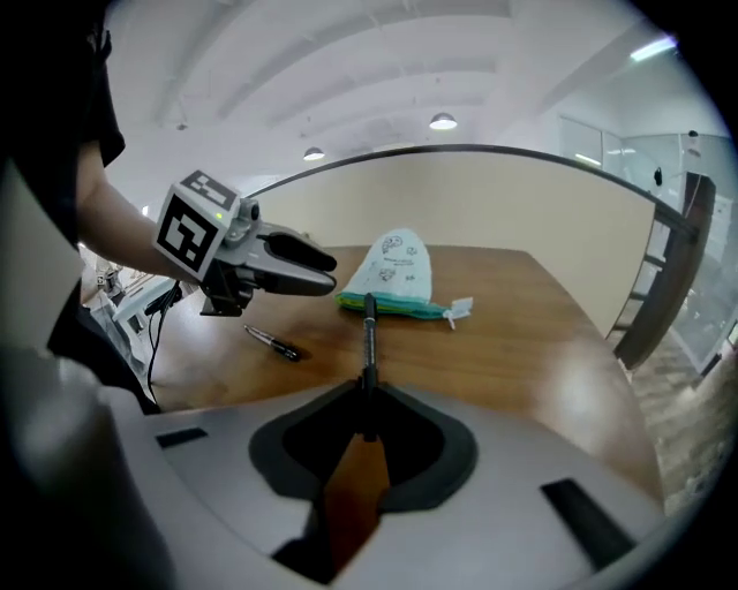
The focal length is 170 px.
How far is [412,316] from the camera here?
0.22 m

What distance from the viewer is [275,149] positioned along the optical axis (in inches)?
129.83

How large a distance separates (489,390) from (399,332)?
11.2 cm

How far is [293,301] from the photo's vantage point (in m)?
0.30

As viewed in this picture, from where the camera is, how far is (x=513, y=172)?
0.31 metres

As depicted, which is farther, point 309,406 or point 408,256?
point 408,256

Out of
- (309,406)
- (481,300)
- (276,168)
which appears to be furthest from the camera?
(276,168)

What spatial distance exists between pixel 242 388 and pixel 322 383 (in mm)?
94

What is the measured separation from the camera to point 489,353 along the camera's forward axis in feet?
0.51

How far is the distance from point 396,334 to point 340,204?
0.48 metres

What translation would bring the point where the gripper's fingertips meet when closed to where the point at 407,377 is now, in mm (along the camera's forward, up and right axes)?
(44, -23, 40)

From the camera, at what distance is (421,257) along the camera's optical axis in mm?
290

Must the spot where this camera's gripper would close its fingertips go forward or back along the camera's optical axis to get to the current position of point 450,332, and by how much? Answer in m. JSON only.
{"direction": "forward", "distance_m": 0.084}

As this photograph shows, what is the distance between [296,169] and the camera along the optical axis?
153.51 inches

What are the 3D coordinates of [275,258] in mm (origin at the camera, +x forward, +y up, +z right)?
(169, 39, -103)

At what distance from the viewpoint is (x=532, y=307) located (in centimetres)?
20.1

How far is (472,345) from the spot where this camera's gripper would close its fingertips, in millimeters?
131

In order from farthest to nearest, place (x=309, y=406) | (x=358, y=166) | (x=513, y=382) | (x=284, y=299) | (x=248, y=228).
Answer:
1. (x=358, y=166)
2. (x=284, y=299)
3. (x=248, y=228)
4. (x=513, y=382)
5. (x=309, y=406)

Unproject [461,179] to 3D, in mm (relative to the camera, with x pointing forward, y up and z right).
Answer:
(366, 297, 230)

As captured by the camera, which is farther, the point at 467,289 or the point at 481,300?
the point at 467,289

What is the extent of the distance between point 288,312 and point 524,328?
0.34m

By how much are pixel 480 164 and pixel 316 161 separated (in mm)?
5065

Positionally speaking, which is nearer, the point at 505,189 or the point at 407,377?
the point at 407,377

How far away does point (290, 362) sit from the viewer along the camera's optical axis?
0.590 ft

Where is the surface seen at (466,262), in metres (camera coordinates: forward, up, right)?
(0.356, 0.074, 0.211)

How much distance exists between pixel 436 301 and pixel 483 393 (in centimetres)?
14.7

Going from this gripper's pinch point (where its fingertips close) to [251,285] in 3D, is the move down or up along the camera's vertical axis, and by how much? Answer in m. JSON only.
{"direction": "up", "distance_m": 0.064}
